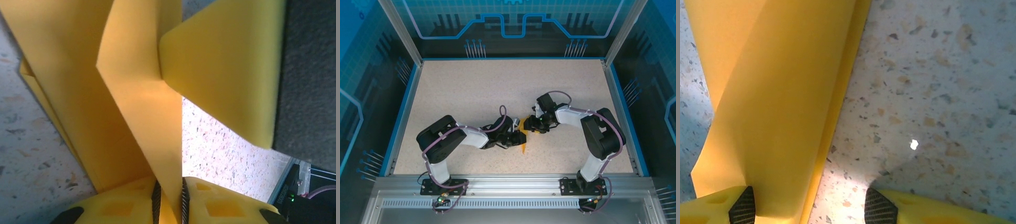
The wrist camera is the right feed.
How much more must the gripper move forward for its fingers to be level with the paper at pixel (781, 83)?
Roughly 0.3in ahead of the tips.
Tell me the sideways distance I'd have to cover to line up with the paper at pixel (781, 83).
Looks like 0.4in to the left.
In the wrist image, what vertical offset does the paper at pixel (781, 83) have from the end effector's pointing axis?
The paper at pixel (781, 83) is 1.6in up.
